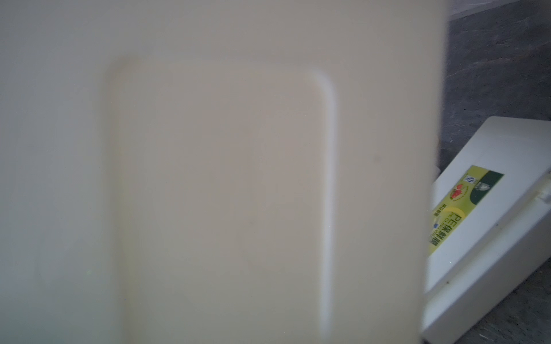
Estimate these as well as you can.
Operator: Tell me how far into the scene pixel column 445, row 119 sits, measured from the camera.
1: 390 mm 2: 753 mm
Robot: 1
Operator: Roughly how far is pixel column 445, row 119 from pixel column 483, row 69 in the actual scene?
1: 101 mm 2: 194 mm
Robot: 1
Operator: Need depth of pixel column 426, row 268 from the camera.
1: 216 mm 2: 98 mm 3: 145 mm
Robot: 1
